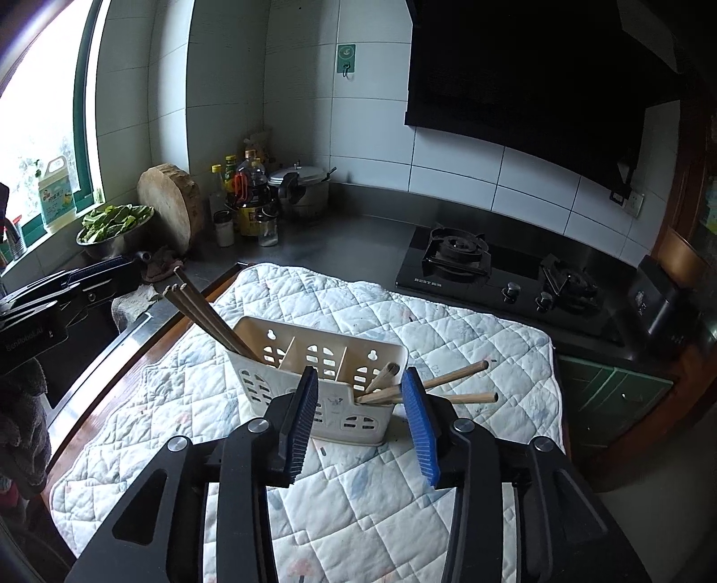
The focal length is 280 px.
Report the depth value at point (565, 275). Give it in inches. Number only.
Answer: 27.2
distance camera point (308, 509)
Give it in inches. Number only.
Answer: 10.1
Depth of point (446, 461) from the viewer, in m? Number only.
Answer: 0.070
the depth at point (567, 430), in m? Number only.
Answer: 0.336
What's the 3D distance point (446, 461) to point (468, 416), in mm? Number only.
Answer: 352
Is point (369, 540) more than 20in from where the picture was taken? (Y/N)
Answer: N
